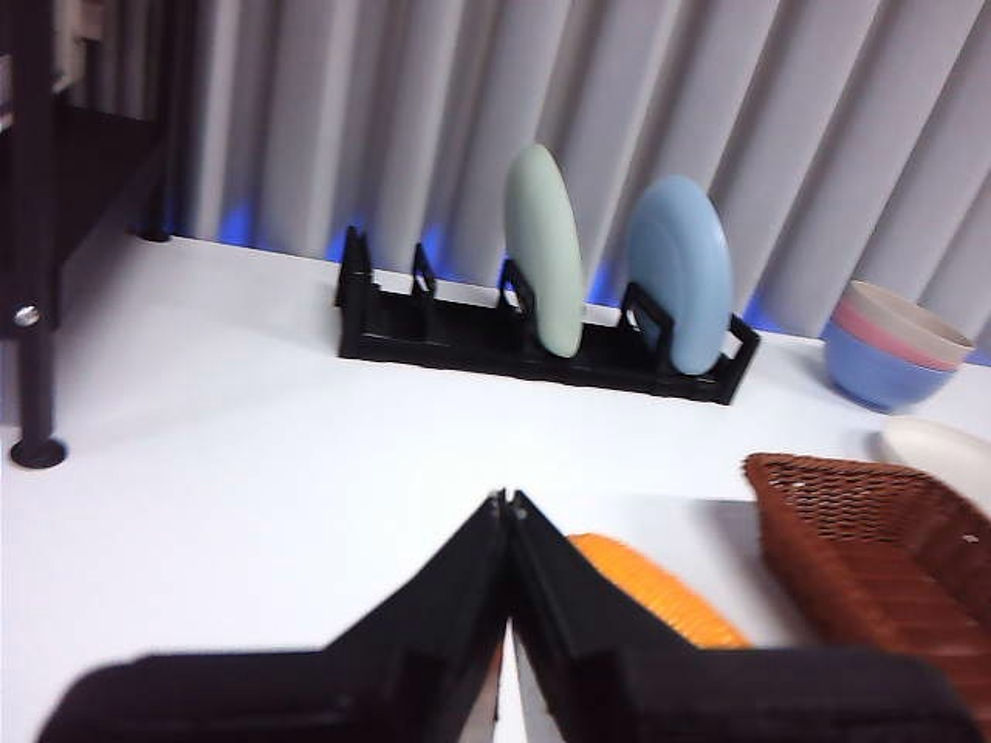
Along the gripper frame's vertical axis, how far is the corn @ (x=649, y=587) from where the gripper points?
Down by 0.166 metres.
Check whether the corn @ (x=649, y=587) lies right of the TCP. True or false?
True.
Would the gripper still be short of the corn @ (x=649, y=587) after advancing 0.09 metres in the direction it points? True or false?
True.
